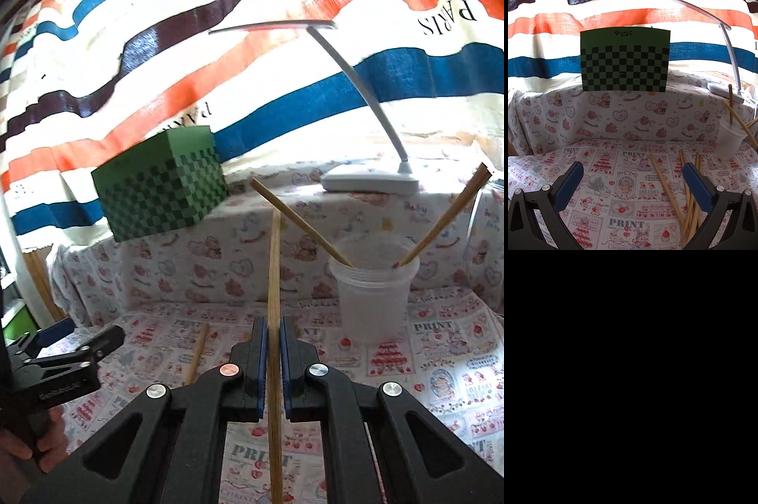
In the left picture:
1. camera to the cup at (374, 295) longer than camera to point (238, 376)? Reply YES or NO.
YES
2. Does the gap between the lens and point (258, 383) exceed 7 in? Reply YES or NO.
NO
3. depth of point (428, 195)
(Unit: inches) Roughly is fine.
9
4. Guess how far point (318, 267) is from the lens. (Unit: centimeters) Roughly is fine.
31
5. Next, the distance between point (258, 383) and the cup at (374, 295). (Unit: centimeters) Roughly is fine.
17
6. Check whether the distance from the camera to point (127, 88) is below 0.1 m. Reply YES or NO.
NO
